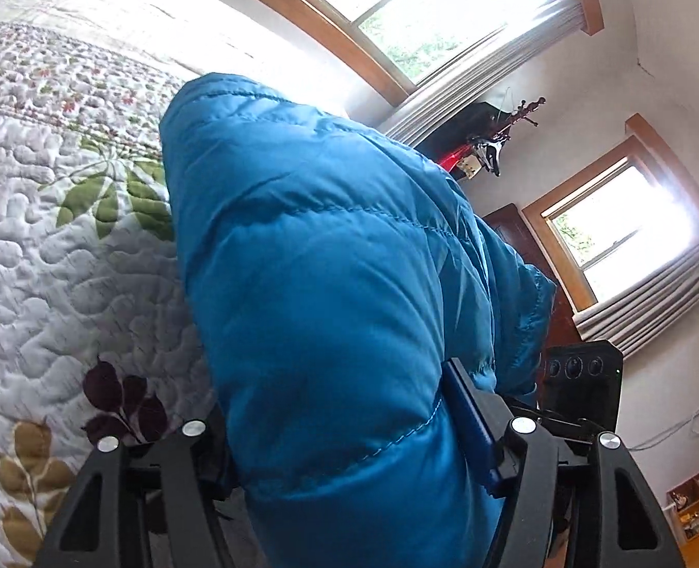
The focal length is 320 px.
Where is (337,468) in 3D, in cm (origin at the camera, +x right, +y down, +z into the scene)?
(-0.3, 4.5, 6.8)

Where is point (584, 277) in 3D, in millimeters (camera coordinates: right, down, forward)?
(1924, -54, 2086)

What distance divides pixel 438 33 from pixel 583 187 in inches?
66.57

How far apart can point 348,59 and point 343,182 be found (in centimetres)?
185.5

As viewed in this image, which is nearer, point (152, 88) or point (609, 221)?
point (152, 88)

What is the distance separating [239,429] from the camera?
0.07 metres

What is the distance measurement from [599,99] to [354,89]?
2164mm

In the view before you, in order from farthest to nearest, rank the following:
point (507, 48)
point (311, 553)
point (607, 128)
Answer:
1. point (607, 128)
2. point (507, 48)
3. point (311, 553)

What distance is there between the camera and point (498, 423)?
0.254ft

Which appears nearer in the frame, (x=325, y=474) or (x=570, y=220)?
(x=325, y=474)

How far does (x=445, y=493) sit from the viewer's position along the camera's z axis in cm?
7.2

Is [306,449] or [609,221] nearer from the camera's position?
[306,449]

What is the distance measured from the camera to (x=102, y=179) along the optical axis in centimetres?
16.0

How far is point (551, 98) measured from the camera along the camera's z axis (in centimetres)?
179.6

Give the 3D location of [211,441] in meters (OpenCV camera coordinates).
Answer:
(-0.038, 0.043, 0.074)

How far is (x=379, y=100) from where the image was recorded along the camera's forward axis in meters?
1.77

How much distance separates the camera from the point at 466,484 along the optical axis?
78 mm

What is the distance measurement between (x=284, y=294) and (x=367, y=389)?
0.03 m

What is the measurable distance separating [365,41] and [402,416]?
196.1cm

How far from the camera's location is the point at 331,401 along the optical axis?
7.2 centimetres

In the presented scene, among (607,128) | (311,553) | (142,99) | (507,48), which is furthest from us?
(607,128)

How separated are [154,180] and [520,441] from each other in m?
0.26

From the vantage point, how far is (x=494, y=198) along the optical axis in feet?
8.16
